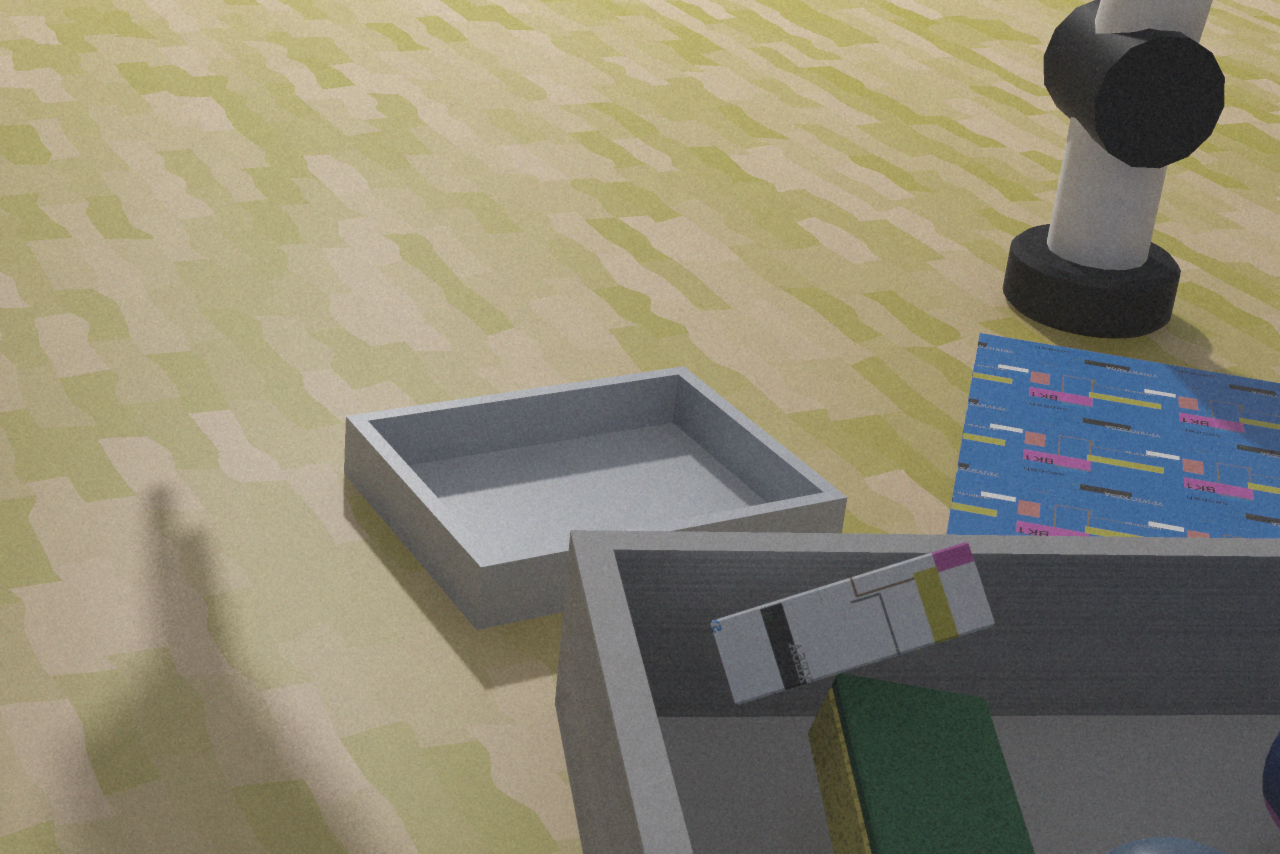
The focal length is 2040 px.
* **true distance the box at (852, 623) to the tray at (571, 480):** 30.3 centimetres.
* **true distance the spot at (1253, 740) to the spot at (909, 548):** 16.2 centimetres.
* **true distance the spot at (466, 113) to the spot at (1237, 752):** 79.6 centimetres.
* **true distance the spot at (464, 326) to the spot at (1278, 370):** 45.1 centimetres.
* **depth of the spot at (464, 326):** 108.2 centimetres.
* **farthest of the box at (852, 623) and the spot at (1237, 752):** The spot at (1237, 752).
